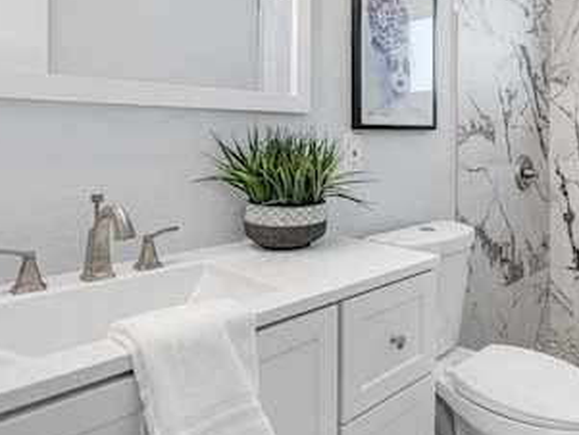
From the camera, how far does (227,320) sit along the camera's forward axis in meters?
0.86

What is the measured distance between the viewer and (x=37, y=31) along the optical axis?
3.66 ft

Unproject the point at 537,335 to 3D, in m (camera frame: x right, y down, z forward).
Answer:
(1.23, 0.59, 2.47)

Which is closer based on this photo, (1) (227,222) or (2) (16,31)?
(2) (16,31)

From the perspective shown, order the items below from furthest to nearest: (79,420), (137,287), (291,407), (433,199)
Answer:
(433,199), (137,287), (291,407), (79,420)

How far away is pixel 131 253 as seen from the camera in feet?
4.21

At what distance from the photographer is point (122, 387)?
81 centimetres

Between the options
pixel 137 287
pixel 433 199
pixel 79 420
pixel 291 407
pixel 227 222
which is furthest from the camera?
pixel 433 199

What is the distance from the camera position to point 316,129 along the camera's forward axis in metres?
1.54

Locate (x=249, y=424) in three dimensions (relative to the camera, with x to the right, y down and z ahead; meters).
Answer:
(-0.05, 0.31, 0.87)

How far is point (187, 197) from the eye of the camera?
4.38ft

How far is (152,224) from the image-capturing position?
1.29m

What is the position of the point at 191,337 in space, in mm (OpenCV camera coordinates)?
(-130, 167, 831)

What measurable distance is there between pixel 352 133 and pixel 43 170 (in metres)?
0.84

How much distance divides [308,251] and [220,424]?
1.85 ft

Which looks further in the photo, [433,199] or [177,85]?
[433,199]

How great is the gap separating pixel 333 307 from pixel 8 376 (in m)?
0.51

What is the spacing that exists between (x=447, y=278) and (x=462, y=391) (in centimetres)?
33

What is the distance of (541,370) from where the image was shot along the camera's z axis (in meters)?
1.52

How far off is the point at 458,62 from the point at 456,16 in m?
0.18

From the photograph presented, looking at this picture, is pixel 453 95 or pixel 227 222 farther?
pixel 453 95

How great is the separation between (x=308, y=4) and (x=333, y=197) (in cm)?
57

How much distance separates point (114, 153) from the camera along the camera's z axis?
123 cm
